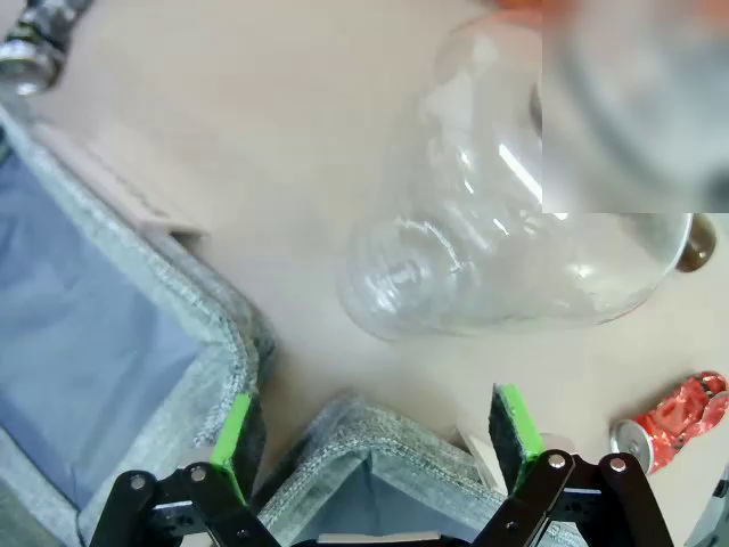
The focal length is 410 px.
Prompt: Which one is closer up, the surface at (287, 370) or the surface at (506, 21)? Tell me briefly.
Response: The surface at (287, 370) is nearer.

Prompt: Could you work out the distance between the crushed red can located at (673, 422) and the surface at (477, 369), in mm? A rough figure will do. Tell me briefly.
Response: Looks like 167 mm.

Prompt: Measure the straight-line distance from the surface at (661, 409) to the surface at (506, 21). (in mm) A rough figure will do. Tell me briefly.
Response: Roughly 353 mm in a straight line.

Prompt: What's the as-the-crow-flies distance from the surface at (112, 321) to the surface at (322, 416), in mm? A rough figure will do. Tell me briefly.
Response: Around 142 mm, point to point.

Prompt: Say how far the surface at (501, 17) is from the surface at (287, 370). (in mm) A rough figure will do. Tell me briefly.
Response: About 349 mm, straight-line.

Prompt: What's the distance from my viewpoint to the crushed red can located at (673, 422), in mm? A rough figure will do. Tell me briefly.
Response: Approximately 239 mm.

